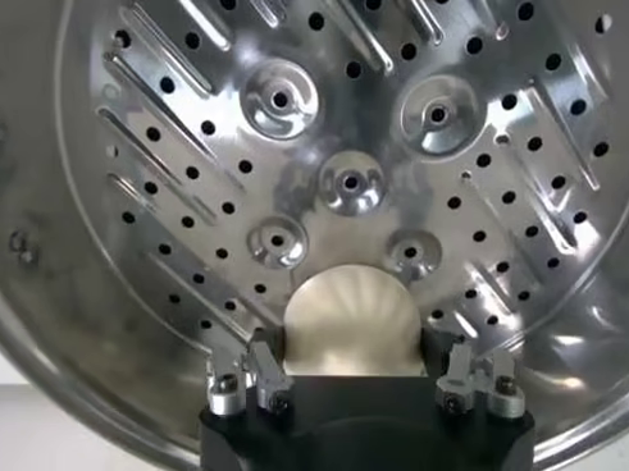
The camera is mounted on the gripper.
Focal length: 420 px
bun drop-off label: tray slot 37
What's the spatial distance between the steamer near (85, 167) and the steamed baozi near (349, 320) in cm?
=> Approximately 15.5 cm.
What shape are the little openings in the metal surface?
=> The little openings are round.
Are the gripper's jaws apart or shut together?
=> The gripper is open, with its two sides spread apart.
In this picture, how far from the camera is the steamer near (85, 167) in cm?
=> The camera is 21.3 cm from the steamer near (85, 167).
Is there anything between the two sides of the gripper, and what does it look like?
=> A pale, rounded, bun-like object with pleats is between the two sides, though it's not clear whether they are touching it.
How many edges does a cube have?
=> A cube has 12 edges.
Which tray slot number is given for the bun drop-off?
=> The bun drop-off is tray slot 37.
Which of the spot at (422, 301) or the spot at (74, 64) is the shorter distance from the camera?
=> The closer one is the spot at (74, 64).
